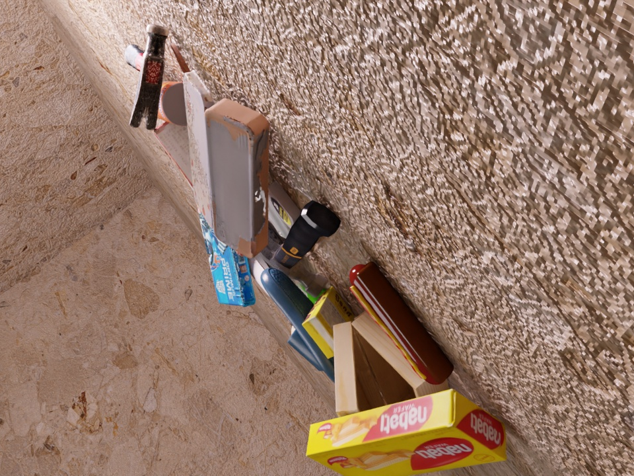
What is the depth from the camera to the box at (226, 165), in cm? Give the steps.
Edge pixels: (184, 73), (251, 257)
Actual span parallel to the image plane ~ 24.8 cm
Apparent span = sqrt((251 - 184)**2 + (257 - 73)**2) = 196 px
Focal length ~ 610 px
Distance = focal length * actual span / apparent span = 610 * 24.8 / 196 = 77.2 cm
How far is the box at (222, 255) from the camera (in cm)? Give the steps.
Edge pixels: (203, 214), (221, 304)
Actual span parallel to the image plane ~ 18.2 cm
Apparent span = sqrt((221 - 203)**2 + (304 - 214)**2) = 92 px
Distance = focal length * actual span / apparent span = 610 * 18.2 / 92 = 120.7 cm
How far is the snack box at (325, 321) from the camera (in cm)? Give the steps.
Edge pixels: (331, 286), (327, 358)
Actual span parallel to the image plane ~ 10.4 cm
Apparent span = sqrt((331 - 327)**2 + (358 - 286)**2) = 72 px
Distance = focal length * actual span / apparent span = 610 * 10.4 / 72 = 88.1 cm
